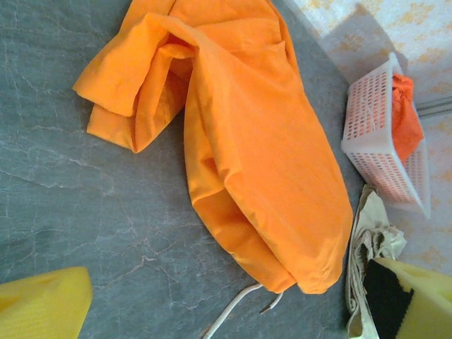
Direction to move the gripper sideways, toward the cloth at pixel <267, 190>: right.
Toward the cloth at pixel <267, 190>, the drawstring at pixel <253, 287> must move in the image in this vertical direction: up.
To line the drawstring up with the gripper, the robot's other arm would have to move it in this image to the left.
